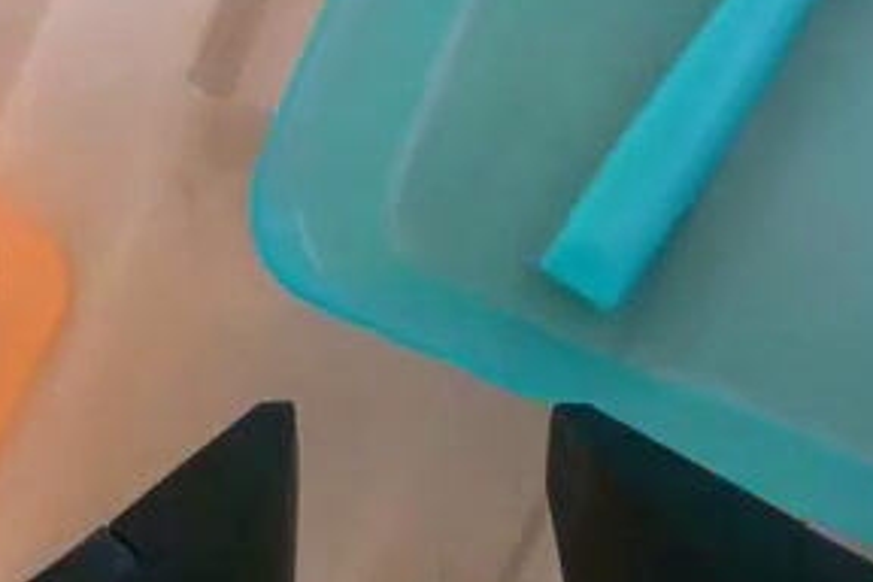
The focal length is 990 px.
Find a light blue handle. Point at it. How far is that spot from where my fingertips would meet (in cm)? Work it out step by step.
Where the fingertips would meet: at (427, 444), depth ≈ 11.0 cm
Light blue handle: at (662, 162), depth ≈ 20.0 cm
Forward = object depth − fingertip depth = 20.0 − 11.0 = 9.0 cm
Right of the fingertips ≈ 5.7 cm
Down from the fingertips ≈ -4.2 cm
Total distance = √(forward² + right² + down²) = √(9.0² + 5.7² + (-4.2)²) = 11.5 cm
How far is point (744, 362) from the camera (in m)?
0.207
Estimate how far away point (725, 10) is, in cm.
19.9
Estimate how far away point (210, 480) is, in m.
0.084
